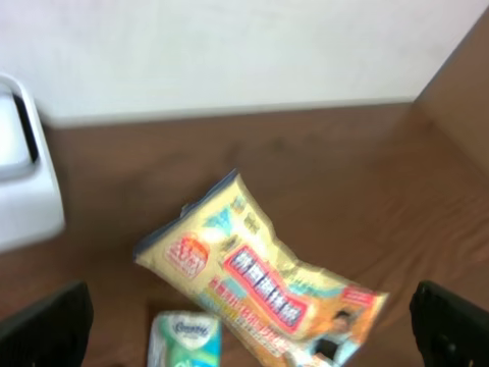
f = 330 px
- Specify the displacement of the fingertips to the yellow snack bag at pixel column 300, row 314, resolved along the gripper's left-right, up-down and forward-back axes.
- 46 mm right, then 159 mm down, then 140 mm forward
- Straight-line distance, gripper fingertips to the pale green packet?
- 186 mm
